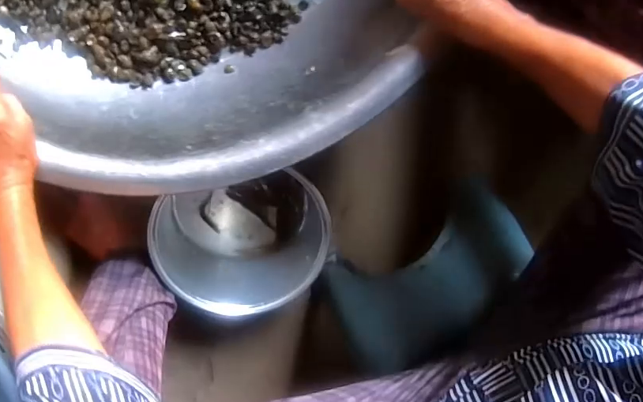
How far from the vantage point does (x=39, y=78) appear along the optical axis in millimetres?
478

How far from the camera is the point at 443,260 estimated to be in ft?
1.779

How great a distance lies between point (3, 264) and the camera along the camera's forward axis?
32.4cm

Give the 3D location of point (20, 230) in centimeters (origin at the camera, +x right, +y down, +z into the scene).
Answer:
(-24.7, 2.6, 34.3)

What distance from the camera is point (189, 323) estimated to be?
2.350 ft

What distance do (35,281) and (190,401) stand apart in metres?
0.569

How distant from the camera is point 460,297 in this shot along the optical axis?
1.663 feet

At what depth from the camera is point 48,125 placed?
0.433 metres

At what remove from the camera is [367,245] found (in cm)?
69.3

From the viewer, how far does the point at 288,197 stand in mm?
642

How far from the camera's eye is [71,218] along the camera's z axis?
560 mm

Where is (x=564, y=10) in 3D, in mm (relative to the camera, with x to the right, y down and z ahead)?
(230, -177, 389)

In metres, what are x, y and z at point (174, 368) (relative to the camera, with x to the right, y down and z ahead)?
(-0.246, 0.285, 0.762)
